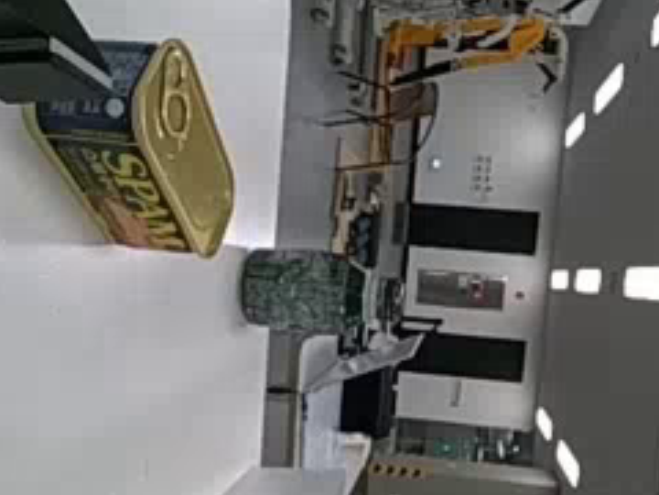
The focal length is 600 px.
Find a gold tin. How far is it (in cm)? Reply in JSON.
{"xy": [133, 144], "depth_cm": 22.7}
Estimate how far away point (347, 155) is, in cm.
509.2
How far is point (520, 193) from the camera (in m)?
8.630
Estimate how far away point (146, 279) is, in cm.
33.4
